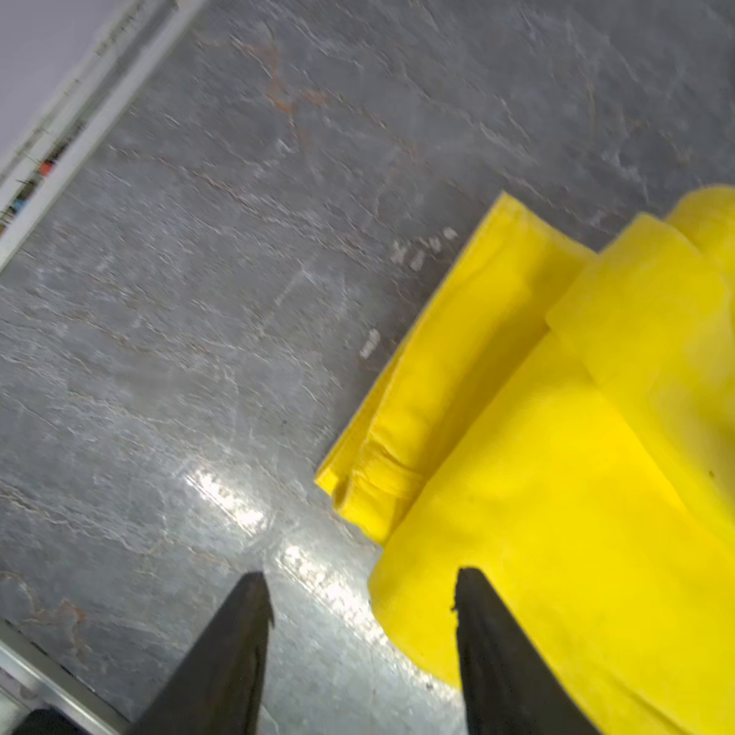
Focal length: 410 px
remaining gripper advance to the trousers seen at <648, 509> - 5.5 cm
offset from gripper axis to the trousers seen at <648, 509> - 11.5 cm to the right, then 3.1 cm down
